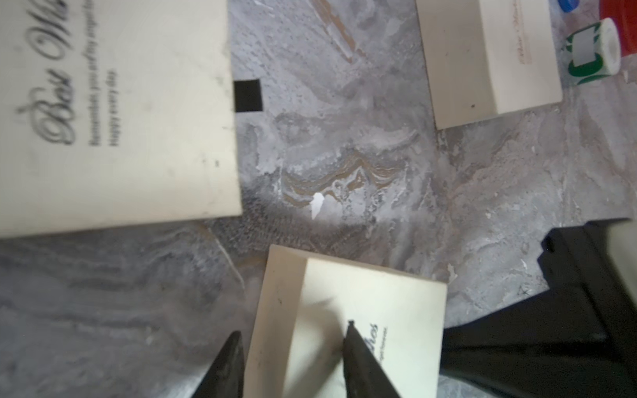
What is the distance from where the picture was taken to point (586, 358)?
11.2 cm

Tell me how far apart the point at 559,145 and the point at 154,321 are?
1.212ft

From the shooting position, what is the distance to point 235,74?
0.111m

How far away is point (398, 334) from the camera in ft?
0.368

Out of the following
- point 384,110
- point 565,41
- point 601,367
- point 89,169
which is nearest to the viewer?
point 89,169

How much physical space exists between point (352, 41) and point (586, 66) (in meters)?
0.288

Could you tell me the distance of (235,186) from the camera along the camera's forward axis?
77 mm

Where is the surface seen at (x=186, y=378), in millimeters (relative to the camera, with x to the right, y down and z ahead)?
(-52, 66, 100)

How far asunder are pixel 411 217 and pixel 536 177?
0.552ft

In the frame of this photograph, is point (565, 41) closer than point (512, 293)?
No

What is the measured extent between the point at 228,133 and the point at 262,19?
7.3 centimetres

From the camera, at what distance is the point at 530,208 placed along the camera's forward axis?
0.251m

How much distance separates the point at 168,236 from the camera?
3.82 inches

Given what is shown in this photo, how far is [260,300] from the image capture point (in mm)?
115

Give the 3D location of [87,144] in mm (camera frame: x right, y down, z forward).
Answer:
(-56, -12, 57)

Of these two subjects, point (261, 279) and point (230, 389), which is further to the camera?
point (261, 279)

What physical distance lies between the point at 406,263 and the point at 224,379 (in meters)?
0.125

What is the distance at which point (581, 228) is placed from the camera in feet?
0.445

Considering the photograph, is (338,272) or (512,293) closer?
(338,272)

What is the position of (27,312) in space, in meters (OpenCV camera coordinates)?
(-0.093, 0.034, 0.075)

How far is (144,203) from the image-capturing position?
0.210 ft

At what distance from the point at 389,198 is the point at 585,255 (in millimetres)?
85

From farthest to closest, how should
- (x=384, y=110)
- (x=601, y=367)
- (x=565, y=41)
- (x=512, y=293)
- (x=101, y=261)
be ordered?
(x=565, y=41)
(x=512, y=293)
(x=384, y=110)
(x=601, y=367)
(x=101, y=261)
